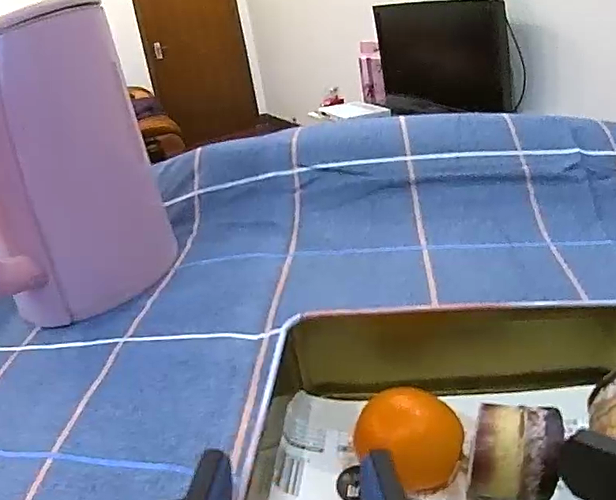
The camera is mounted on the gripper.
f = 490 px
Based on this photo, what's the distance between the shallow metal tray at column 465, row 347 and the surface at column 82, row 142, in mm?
254mm.
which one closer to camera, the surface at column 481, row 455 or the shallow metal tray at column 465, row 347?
The surface at column 481, row 455.
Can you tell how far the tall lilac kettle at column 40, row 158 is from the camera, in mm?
262mm.
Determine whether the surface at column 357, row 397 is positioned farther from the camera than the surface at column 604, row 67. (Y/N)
N.
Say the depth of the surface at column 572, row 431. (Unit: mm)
162mm.
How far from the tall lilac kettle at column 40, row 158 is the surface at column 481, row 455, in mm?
281mm.
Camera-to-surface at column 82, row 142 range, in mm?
282mm.
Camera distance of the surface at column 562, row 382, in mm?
185mm.
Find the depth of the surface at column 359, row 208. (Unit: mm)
359mm.
